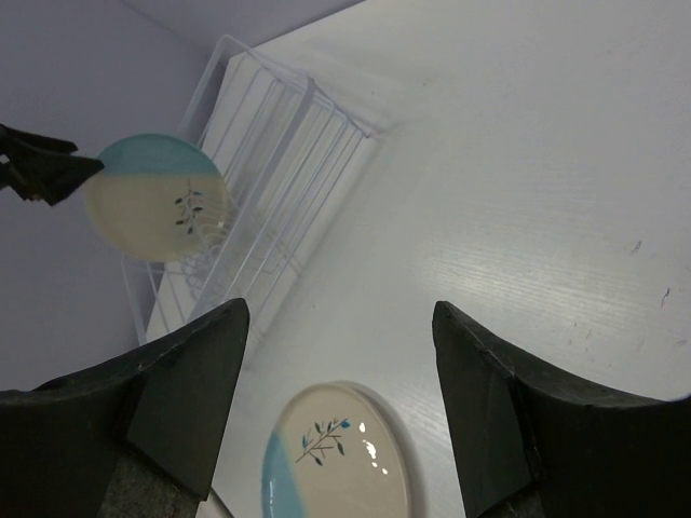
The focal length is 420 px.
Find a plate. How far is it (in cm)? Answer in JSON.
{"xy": [157, 200], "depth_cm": 64.8}
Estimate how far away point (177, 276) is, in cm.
81.4
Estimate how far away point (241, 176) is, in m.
0.717
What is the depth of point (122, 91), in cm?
81.3
